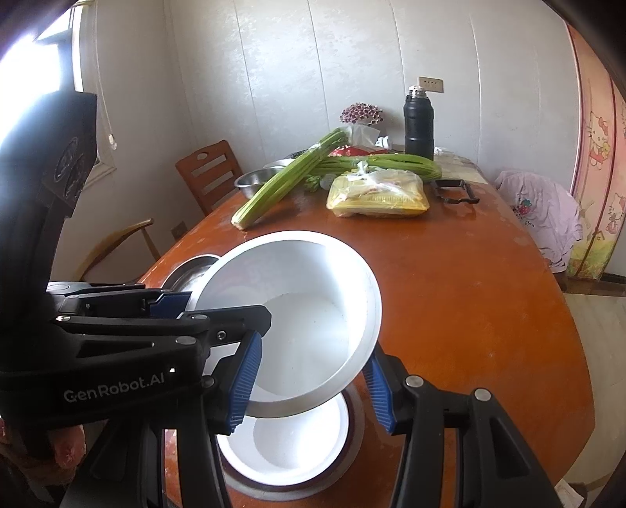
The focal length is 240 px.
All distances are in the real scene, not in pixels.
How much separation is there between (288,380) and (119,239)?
1.119 meters

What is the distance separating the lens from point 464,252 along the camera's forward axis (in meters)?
0.360

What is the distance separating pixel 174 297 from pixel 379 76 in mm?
1231

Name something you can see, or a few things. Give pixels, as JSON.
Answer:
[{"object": "steel-rimmed dish", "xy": [295, 494]}]

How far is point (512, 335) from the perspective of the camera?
0.728 feet

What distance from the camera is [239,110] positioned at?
1.083 metres

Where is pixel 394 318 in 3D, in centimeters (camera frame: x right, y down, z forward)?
(10.6, 5.8, 28.6)

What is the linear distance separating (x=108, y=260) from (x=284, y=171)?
931mm

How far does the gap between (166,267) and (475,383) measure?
584 millimetres

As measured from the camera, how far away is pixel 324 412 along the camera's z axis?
0.190 meters

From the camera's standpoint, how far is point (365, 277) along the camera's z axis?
117 mm

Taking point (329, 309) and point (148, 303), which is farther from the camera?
point (329, 309)

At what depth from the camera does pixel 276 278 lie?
16.2cm

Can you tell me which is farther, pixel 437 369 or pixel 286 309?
pixel 437 369

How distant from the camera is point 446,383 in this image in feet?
0.675

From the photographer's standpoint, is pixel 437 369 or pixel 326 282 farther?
pixel 437 369

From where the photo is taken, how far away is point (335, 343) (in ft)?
0.461

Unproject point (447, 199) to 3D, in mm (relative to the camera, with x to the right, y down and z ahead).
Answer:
(324, -173, 483)
